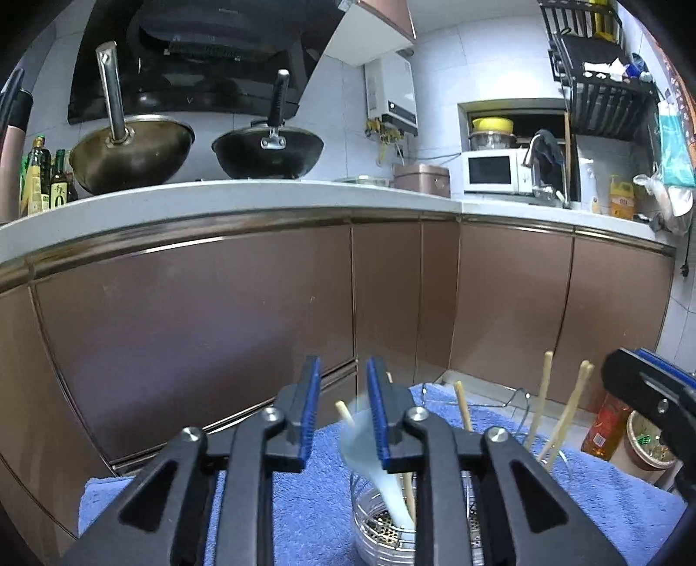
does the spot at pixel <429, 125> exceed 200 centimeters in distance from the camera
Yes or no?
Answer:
no
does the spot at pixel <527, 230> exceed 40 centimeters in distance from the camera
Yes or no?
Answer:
yes
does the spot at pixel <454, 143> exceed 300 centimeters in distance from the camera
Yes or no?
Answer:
no
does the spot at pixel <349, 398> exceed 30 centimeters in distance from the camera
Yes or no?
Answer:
yes
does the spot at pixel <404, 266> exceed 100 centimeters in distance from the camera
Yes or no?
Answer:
no
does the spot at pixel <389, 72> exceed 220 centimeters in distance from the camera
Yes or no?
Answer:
no
